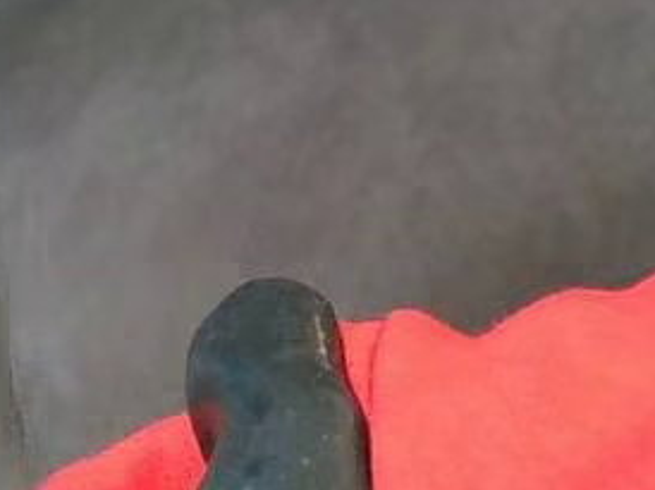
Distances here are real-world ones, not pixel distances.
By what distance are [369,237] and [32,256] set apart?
19.1cm

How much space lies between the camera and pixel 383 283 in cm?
50.1

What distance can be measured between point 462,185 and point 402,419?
1.490 ft

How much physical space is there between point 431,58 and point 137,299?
21.5 cm

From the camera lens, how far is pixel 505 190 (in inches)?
20.31

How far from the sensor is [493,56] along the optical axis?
0.562 meters

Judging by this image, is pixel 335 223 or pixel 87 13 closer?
pixel 335 223

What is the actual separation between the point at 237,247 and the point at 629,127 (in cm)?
21.6

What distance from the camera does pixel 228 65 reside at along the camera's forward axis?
593 millimetres

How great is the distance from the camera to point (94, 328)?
20.12 inches

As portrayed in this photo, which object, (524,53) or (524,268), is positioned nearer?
(524,268)

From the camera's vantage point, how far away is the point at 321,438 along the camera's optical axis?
68 millimetres

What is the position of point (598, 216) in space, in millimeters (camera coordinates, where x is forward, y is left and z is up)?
(509, -139, 14)

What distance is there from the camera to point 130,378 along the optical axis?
1.629 ft

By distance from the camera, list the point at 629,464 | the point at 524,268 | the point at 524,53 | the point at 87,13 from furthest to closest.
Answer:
the point at 87,13, the point at 524,53, the point at 524,268, the point at 629,464

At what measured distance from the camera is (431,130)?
21.16 inches

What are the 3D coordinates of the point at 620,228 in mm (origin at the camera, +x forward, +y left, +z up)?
(507, -149, 8)

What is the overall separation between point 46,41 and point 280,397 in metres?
0.647

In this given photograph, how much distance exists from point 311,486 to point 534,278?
0.450 meters

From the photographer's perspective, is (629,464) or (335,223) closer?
(629,464)

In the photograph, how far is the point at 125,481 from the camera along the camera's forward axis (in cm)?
9.0

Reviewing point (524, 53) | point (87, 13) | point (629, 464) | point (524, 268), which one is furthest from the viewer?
point (87, 13)

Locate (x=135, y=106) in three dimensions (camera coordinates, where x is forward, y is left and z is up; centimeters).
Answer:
(59.1, 11.6, 8.3)
